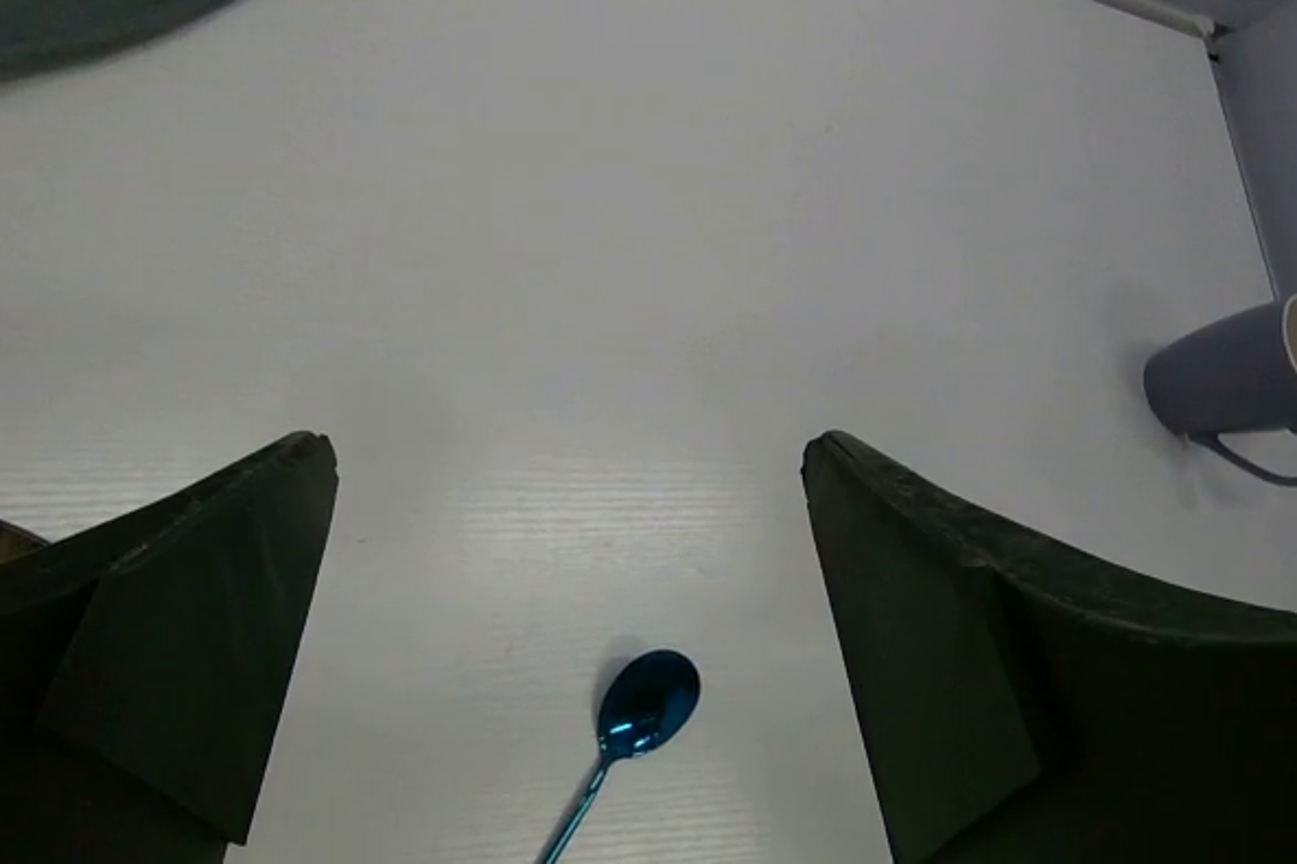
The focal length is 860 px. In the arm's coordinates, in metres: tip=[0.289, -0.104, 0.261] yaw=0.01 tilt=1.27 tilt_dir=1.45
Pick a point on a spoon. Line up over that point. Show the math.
Spoon: at (648, 705)
Going straight down, the gripper lands at: (363, 578)
Gap right in the image ≈ 0.128 m
Gap up in the image ≈ -0.052 m
Image right, in the arm's axes = (cos(yaw), sin(yaw)) = (cos(0.01), sin(0.01)) = (1.000, 0.010)
Image up, in the arm's axes = (-sin(yaw), cos(yaw)) = (-0.010, 1.000)
Move = gap right × image right + gap up × image up = 0.128 × (1.000, 0.010) + (-0.052) × (-0.010, 1.000) = (0.129, -0.051) m
Goal = tip + move = (0.289, -0.104) + (0.129, -0.051) = (0.418, -0.155) m
Length of the move = √(0.129² + (-0.051)²) = 0.139 m
Lined up to begin with (within 0.02 m)? 0.139 ≥ 0.02, so no
